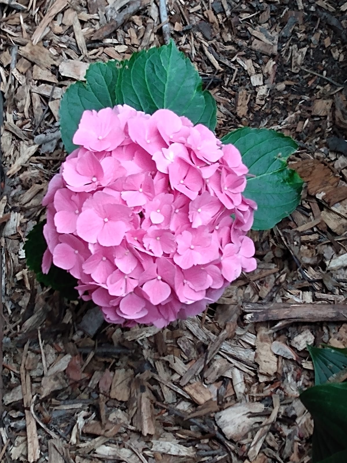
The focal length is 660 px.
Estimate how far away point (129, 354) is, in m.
0.615
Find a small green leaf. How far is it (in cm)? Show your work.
Pixel: (268, 173)
Edge pixels: (256, 128), (280, 220)
Apparent span = √((280 − 256)² + (220 − 128)²) = 95 px
True span ≈ 7.9 cm
Depth = focal length × true span ÷ apparent span = 660 × 7.9 ÷ 95 = 54.9 cm
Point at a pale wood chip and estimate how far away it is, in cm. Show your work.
Pixel: (265, 353)
Edge pixels: (260, 326), (269, 375)
Apparent span = √((269 − 260)² + (375 − 326)²) = 50 px
True span ≈ 4.8 cm
Depth = focal length × true span ÷ apparent span = 660 × 4.8 ÷ 50 = 63.4 cm
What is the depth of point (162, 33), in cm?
69.7
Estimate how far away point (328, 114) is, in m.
0.704
